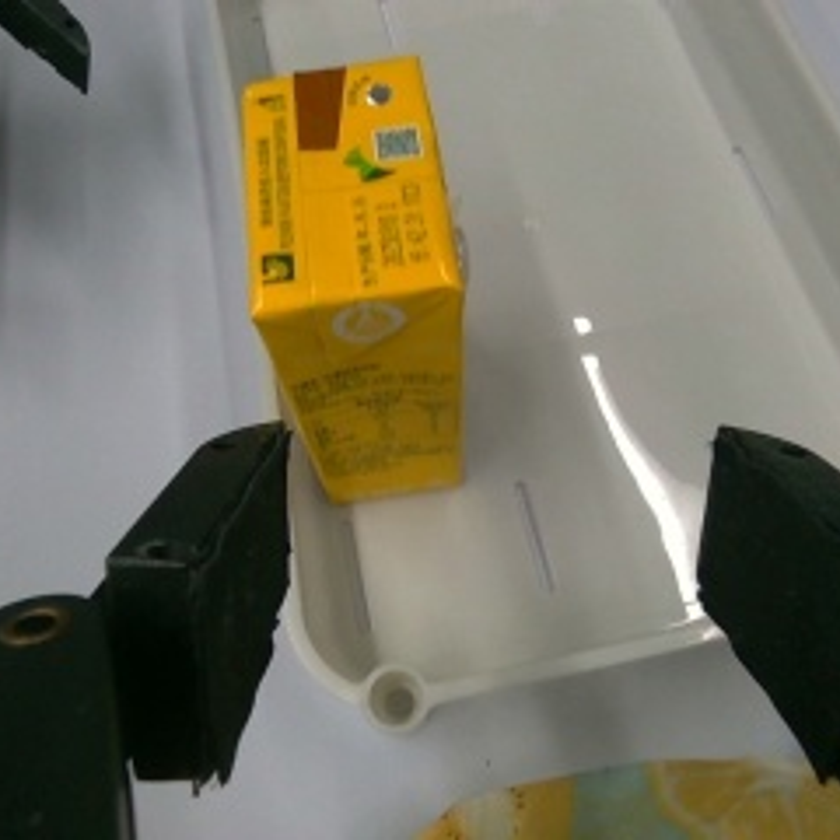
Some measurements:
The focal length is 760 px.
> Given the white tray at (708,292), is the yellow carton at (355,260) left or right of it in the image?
left
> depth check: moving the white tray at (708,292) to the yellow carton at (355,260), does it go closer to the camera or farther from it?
closer
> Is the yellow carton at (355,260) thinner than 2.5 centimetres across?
No.
